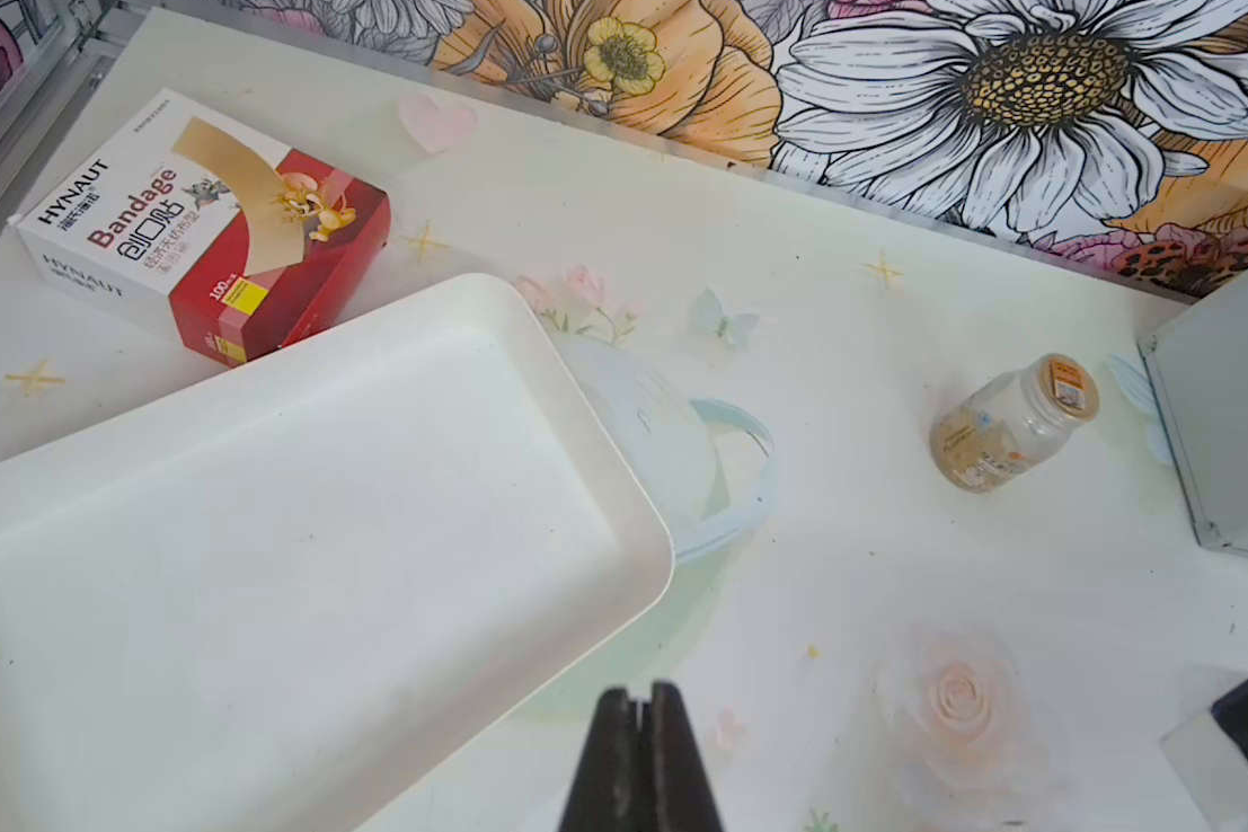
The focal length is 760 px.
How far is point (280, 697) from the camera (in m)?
0.321
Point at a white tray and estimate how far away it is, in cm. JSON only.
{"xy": [242, 585], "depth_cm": 33.8}
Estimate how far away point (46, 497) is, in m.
0.325
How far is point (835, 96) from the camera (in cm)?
55.4
